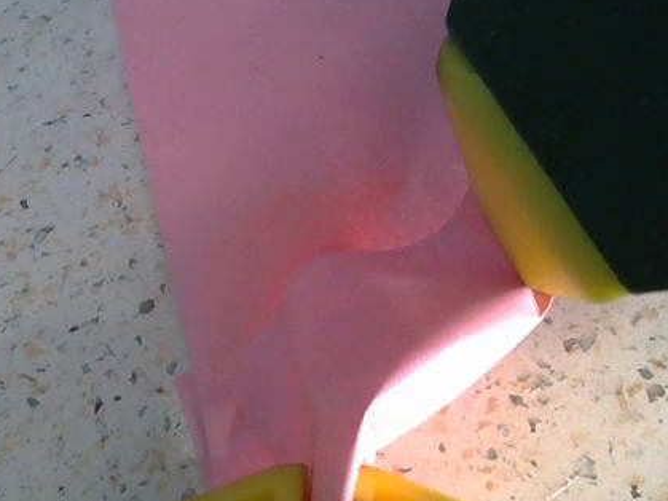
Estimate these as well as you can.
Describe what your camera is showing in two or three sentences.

A pink, paper-like sheet lies on a pale speckled surface, and its lower part is bunched up between my yellow gripper tips. At the upper right is a black object with a yellow edge, resting against or over the sheet. Bright light falls across the folded part of the sheet.

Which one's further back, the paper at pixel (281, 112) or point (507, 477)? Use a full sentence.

Of the paper at pixel (281, 112) and point (507, 477), the more remote from the camera is the paper at pixel (281, 112).

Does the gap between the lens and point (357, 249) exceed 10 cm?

yep

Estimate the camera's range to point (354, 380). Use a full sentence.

The estimated depth of point (354, 380) from the camera is 10.2 cm.

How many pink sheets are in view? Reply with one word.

One

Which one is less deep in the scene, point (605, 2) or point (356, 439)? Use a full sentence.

The nearer to the camera, of point (605, 2) and point (356, 439), is point (605, 2).

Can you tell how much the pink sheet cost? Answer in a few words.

No, I can't tell its price.

